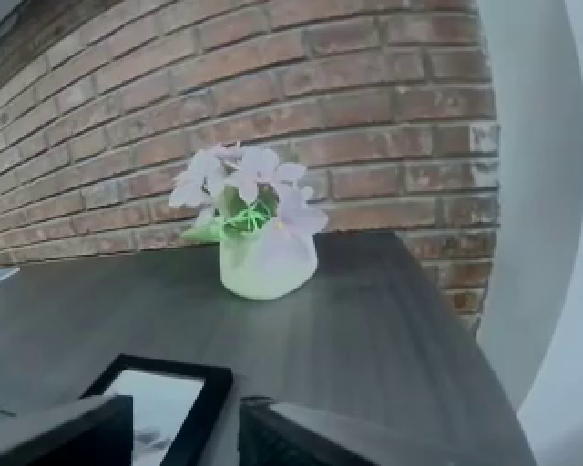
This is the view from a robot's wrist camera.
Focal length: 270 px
Tell me how far into the scene point (297, 126) sits, measured from the camera.
A. 29.2 cm
B. 47.1 cm
B
Tell me how far into the scene point (396, 182) sits, measured from the camera.
A. 160.3 cm
B. 88.7 cm
C. 49.0 cm
C
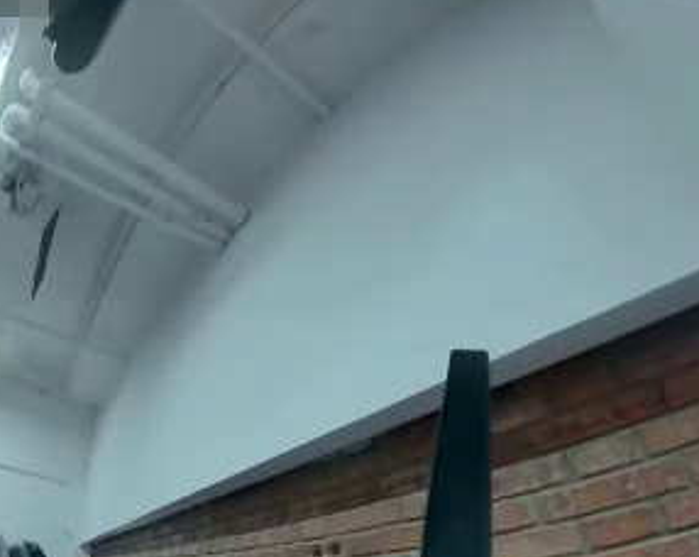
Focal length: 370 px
Tell me how far into the scene point (675, 484) sits, measured from the camera.
A. 15.7 cm
B. 143.2 cm
C. 68.5 cm
D. 32.8 cm
D
Tell me how far into the scene point (164, 414) sits, measured from the camera.
A. 170.1 cm
B. 267.0 cm
A
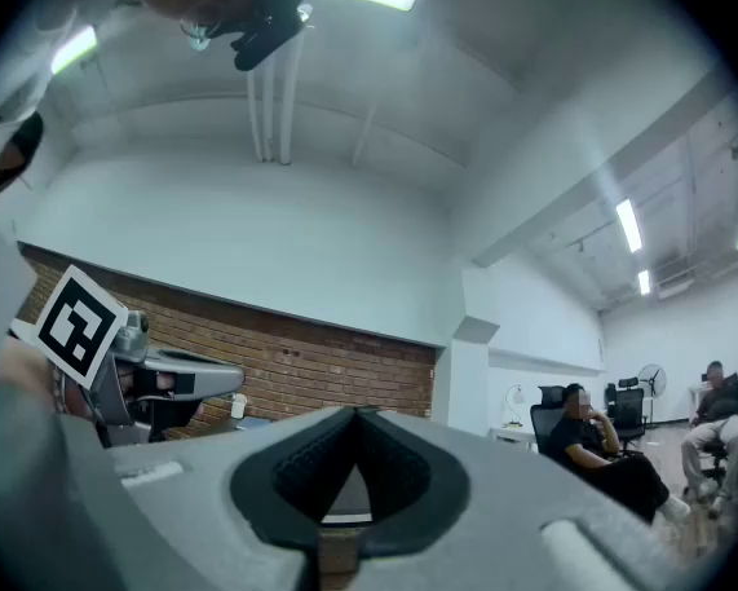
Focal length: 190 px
Tell me how far into the scene point (270, 167) sits, measured from the camera.
A. 94.2 cm
B. 242.9 cm
C. 151.2 cm
C
Tell me how far into the scene point (359, 342) sits, measured from the camera.
A. 272.2 cm
B. 539.1 cm
C. 69.4 cm
D. 137.4 cm
D
